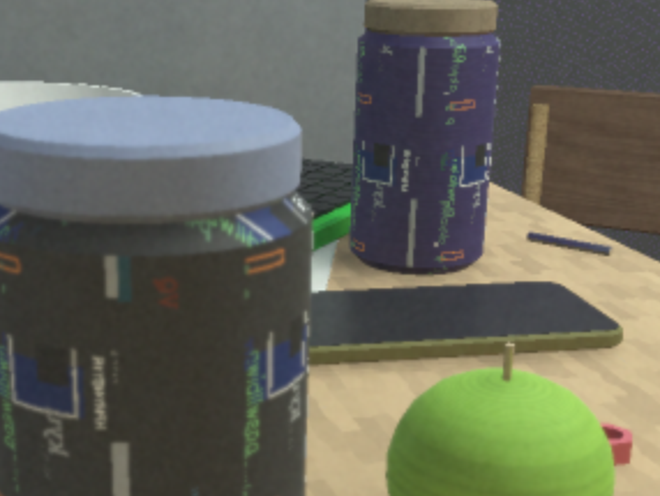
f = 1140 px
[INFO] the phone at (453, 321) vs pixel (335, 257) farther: pixel (335, 257)
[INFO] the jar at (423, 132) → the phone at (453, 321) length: 11.7 cm
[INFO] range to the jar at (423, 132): 58.0 cm
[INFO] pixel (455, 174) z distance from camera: 58.9 cm
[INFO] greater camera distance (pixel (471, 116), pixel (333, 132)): pixel (333, 132)
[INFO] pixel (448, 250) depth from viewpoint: 59.9 cm
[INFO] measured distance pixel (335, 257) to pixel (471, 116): 11.0 cm
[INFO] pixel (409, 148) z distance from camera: 58.3 cm
